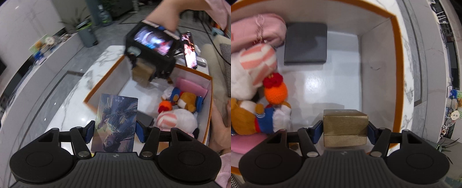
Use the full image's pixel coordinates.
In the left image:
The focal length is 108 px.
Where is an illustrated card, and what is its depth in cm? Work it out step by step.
Pixel: (115, 126)
Edges: (95, 122), (135, 127)
Size in pixels = sqrt((135 - 95)^2 + (127 - 122)^2) = 40 px
Actual size ≈ 4.9 cm
Distance from the camera = focal length * actual size / size in pixels = 108 * 4.9 / 40 = 13.2 cm
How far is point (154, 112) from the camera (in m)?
0.33
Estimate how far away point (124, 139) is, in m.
0.12
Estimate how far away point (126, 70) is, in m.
0.39
